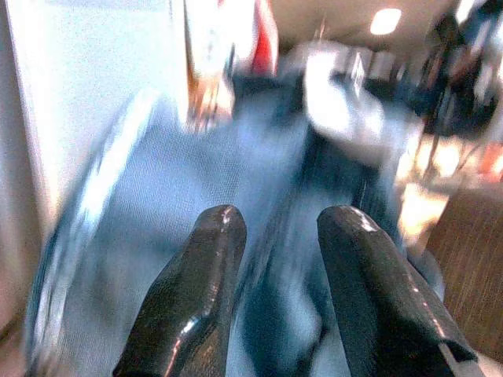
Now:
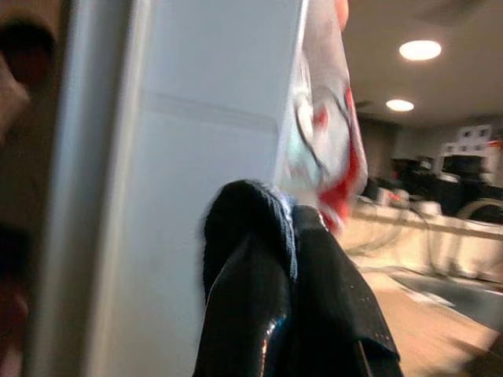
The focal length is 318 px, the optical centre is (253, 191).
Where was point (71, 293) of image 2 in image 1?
[18, 183]
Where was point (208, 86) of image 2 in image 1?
out of view
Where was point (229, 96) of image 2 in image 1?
out of view
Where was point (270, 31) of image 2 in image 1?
out of view
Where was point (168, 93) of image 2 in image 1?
out of view
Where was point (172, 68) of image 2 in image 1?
out of view
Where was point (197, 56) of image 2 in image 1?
out of view
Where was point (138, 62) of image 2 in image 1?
out of view
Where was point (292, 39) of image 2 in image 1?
out of view
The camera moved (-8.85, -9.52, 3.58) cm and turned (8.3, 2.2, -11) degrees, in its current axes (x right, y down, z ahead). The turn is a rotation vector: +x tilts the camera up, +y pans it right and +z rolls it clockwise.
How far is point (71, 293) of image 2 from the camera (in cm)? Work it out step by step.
Same point in image 1: (18, 183)
Lens distortion: small
Without the rotation = (18, 183) rotated by (-8.3, -2.2, 11) degrees = (1, 182)
Parallax in y = 182 − 293 = -111 px
Pixels from centre = 182 − 191 = -9 px
Depth = (focal length × move down − pixels from centre × move ahead) / parallax = (318 × (-9.52) − (-9) × 3.58) / (-111) = (-3027.36 − (-32.22)) / (-111) = -2995.14 / (-111) = 27.0 cm
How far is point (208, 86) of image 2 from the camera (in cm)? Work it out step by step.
Same point in image 1: out of view, so can't triangulate
Depth ≈ 27.7 cm
